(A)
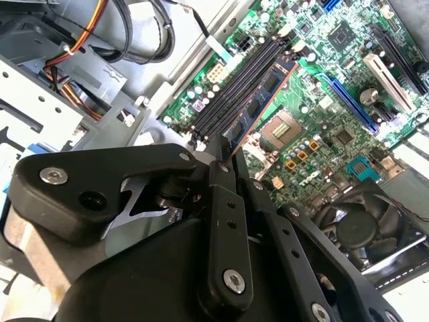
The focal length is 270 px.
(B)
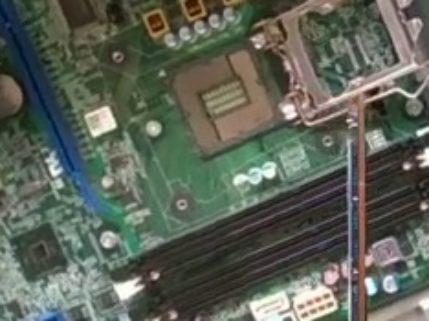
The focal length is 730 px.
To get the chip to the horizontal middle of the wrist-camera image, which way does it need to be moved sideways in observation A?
Left
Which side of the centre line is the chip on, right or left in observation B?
Left
